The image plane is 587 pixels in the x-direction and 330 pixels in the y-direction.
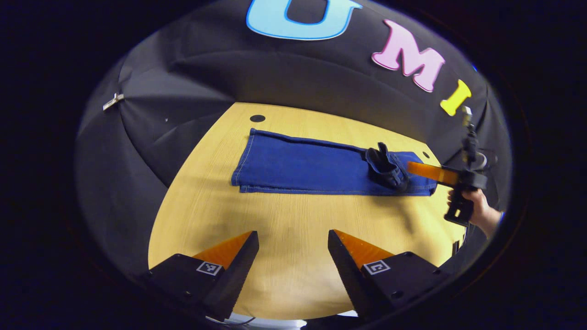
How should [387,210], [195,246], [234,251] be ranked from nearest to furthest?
[234,251] → [195,246] → [387,210]

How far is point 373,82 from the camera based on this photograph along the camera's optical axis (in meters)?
0.38

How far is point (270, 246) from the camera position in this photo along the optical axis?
0.21 m

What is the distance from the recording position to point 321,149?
40.2 centimetres

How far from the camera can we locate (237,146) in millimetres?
372

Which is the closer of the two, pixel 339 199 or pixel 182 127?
pixel 339 199

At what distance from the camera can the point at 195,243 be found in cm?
18.7

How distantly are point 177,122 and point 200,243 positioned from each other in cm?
53.4

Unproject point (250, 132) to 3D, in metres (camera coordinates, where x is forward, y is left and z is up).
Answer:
(0.389, 0.119, 0.114)

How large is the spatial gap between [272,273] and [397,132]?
0.83m

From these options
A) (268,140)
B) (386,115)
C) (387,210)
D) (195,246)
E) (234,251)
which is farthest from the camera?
(386,115)

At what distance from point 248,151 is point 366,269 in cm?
35.7

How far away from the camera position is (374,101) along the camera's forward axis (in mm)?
467

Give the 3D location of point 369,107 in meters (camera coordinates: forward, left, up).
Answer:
(0.500, -0.317, 0.287)

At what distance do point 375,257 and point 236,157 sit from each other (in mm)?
350

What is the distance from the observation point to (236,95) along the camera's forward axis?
483 mm

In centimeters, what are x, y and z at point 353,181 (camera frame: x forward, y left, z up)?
(34.0, -15.1, -3.9)

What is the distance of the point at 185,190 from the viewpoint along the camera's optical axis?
0.841 ft

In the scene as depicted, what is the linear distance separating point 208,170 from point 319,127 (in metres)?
0.38

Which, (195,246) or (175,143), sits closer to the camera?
(195,246)

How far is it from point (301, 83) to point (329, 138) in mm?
244

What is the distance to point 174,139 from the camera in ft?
1.51

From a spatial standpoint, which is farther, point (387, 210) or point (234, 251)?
point (387, 210)
